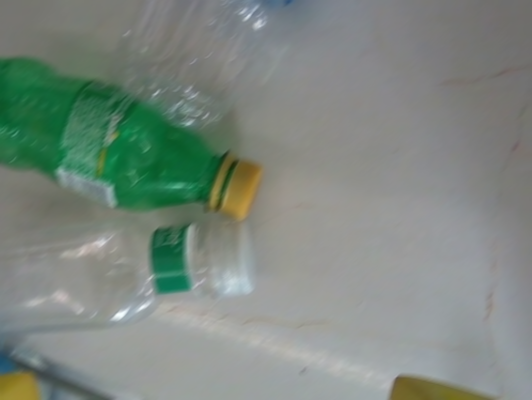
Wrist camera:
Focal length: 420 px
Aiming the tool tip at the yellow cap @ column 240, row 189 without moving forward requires 1.3 centimeters right and 0.6 centimeters up.
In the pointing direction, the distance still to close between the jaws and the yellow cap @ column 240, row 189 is 12.3 centimeters.
